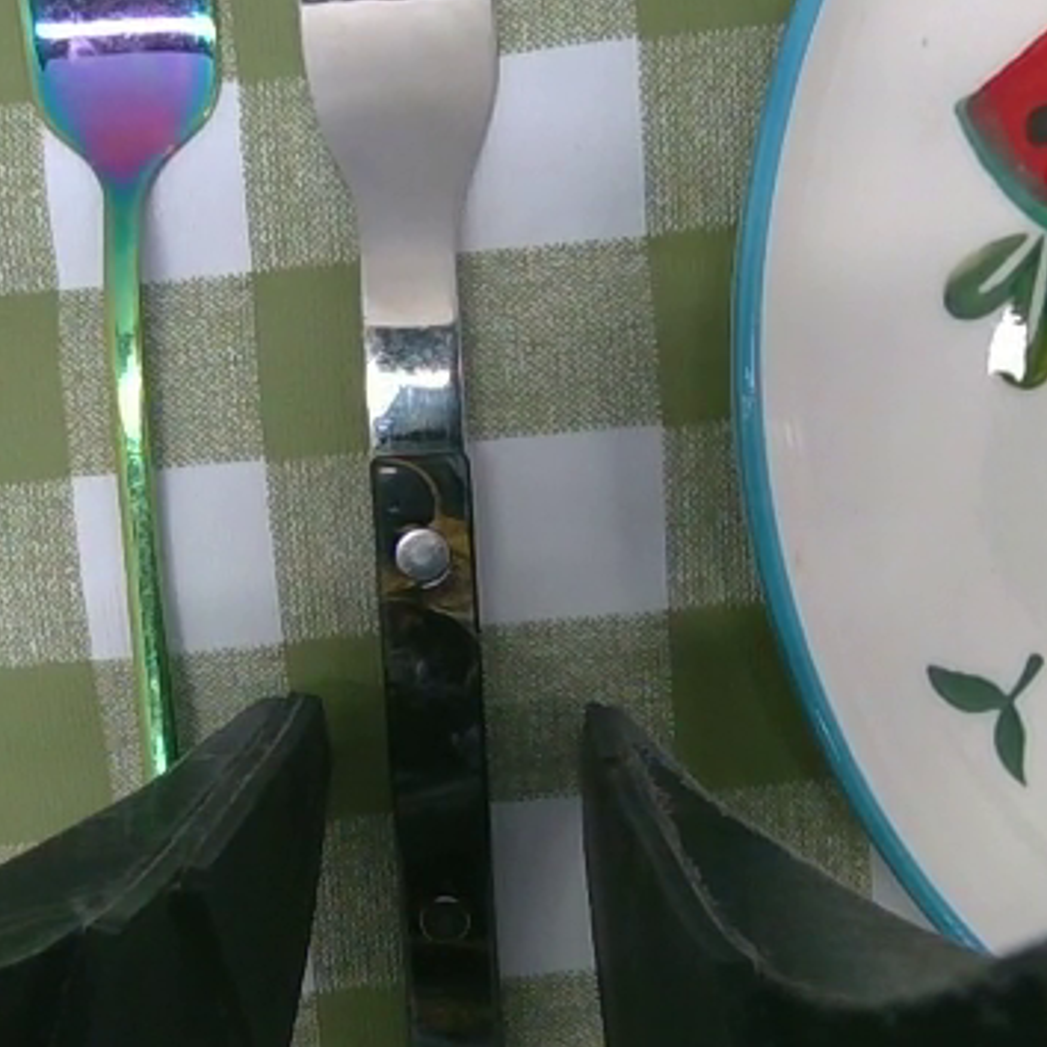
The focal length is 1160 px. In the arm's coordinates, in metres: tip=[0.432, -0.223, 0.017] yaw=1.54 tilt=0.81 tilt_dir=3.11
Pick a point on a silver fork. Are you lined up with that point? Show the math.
Silver fork: at (394, 25)
Spot straight below the gripper: (447, 716)
Error right in the picture ≈ -0.007 m
Error up in the picture ≈ 0.086 m
Picture right, in the arm's axes = (cos(yaw), sin(yaw)) = (cos(1.54), sin(1.54)) = (0.031, 1.000)
Picture up, in the arm's axes = (-sin(yaw), cos(yaw)) = (-1.000, 0.031)
Move = error right × picture right + error up × picture up = -0.007 × (0.031, 1.000) + 0.086 × (-1.000, 0.031) = (-0.086, -0.004) m
Goal = tip + move = (0.432, -0.223) + (-0.086, -0.004) = (0.346, -0.227) m
Length of the move = √((-0.086)² + (-0.004)²) = 0.086 m
Lined up (within 0.02 m)? 0.086 ≥ 0.02, so no
